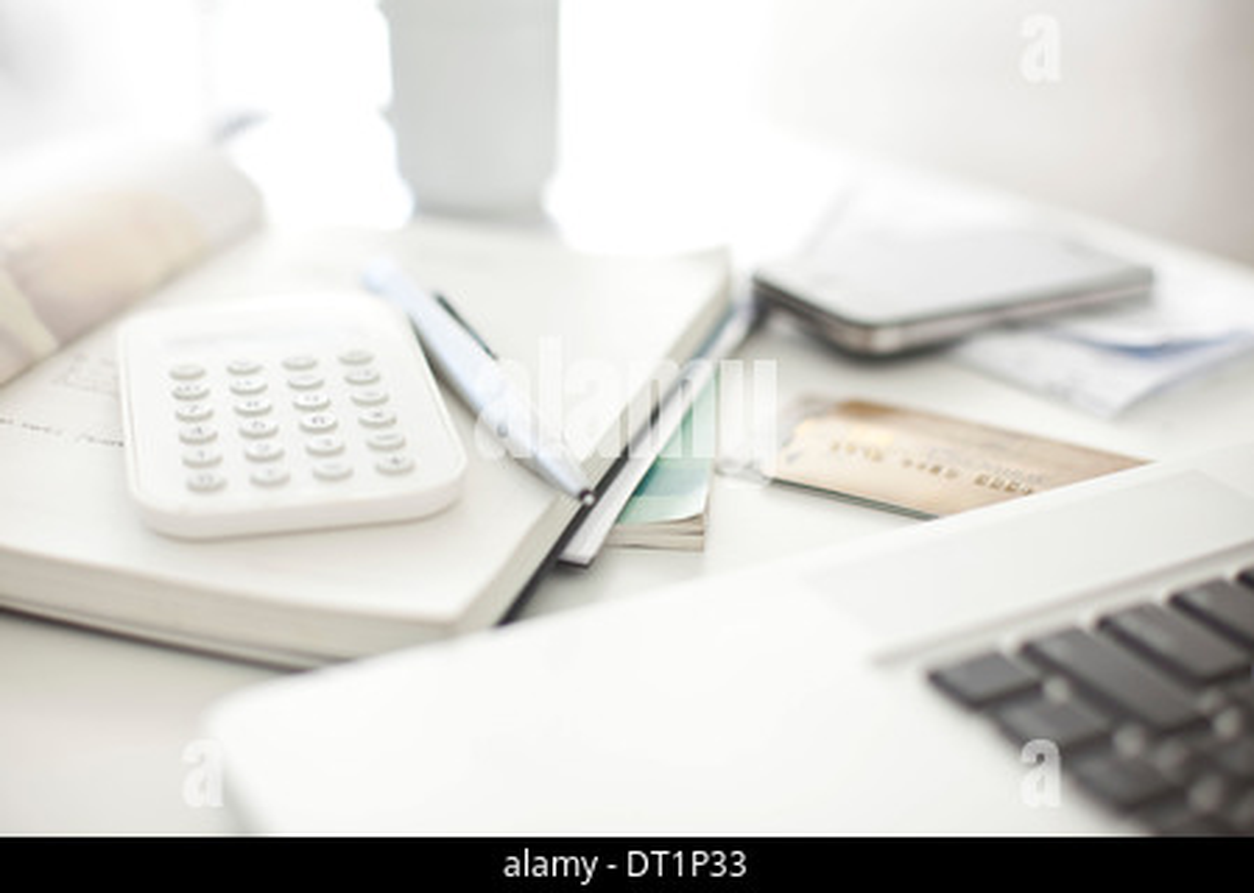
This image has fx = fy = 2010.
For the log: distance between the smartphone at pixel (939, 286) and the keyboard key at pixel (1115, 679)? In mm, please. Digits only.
221
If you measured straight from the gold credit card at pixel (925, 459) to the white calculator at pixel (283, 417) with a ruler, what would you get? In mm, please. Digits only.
150
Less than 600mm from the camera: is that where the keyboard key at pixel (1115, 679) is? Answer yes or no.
Yes.
